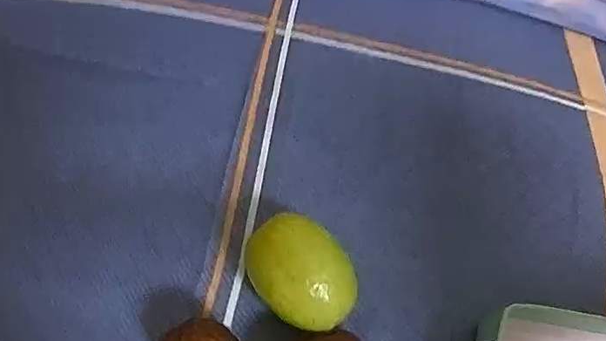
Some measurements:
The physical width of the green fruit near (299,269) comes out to 4.8 centimetres.
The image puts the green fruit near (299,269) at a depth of 19.8 centimetres.
